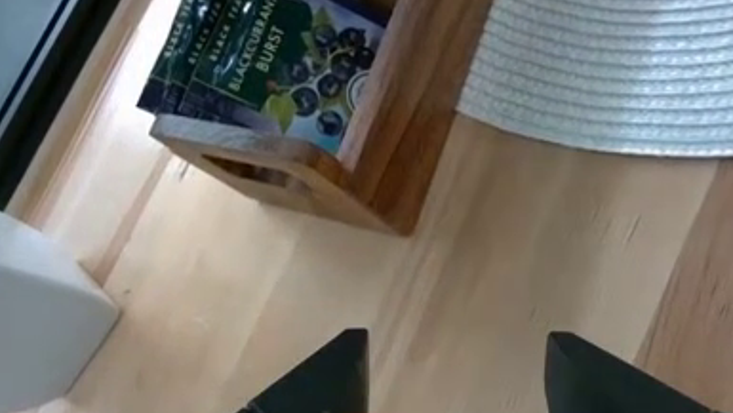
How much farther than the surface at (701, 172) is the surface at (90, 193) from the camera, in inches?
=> 5.0
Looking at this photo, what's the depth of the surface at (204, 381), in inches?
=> 9.8
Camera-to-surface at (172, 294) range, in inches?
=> 10.7
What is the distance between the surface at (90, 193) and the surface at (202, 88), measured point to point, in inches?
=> 5.3
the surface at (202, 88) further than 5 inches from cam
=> Yes
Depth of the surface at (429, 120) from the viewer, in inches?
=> 8.9
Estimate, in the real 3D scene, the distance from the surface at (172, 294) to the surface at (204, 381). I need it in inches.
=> 1.7
